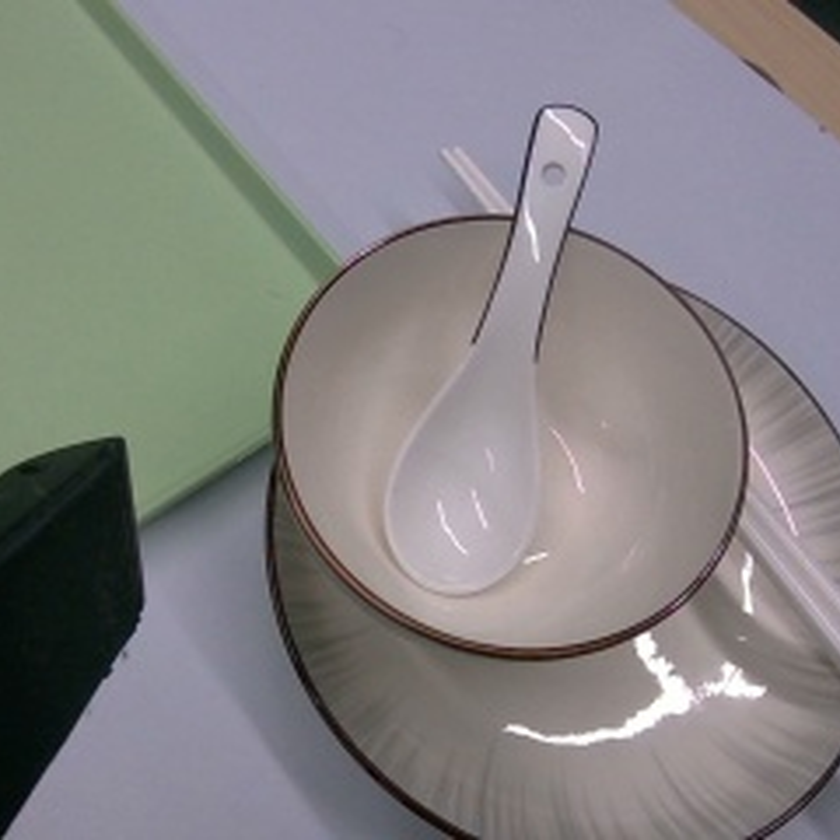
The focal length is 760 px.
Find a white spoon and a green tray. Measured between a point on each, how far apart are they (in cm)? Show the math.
White spoon: pixel (463, 481), depth ≈ 21.4 cm
Green tray: pixel (12, 264), depth ≈ 25.2 cm
Difference in the image plane ≈ 16.5 cm
Depth difference = 25.2 − 21.4 = 3.8 cm
Straight-line distance = √(difference in the image plane² + depth difference²) = √(16.5² + 3.8²) = 16.9 cm
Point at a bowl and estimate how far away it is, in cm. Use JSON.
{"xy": [638, 400], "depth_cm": 21.7}
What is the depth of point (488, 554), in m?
0.211
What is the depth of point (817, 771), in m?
0.198
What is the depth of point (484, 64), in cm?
33.1
